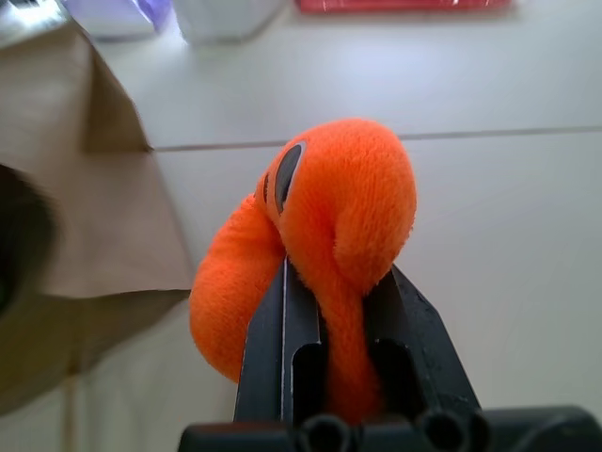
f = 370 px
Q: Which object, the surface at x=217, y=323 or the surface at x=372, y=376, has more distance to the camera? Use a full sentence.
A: Ranking the surface at x=217, y=323 and the surface at x=372, y=376 by depth, the farther comes out as the surface at x=217, y=323.
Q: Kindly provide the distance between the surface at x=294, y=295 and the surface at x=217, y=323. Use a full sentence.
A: The real-world distance between the surface at x=294, y=295 and the surface at x=217, y=323 is approximately 0.029 m.
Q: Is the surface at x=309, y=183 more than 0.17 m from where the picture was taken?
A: No
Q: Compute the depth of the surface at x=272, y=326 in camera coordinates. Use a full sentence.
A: The camera is separated from the surface at x=272, y=326 by 0.066 m.
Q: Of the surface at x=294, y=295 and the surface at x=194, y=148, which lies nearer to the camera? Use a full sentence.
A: Measured from the camera, the closer of the surface at x=294, y=295 and the surface at x=194, y=148 is the surface at x=294, y=295.
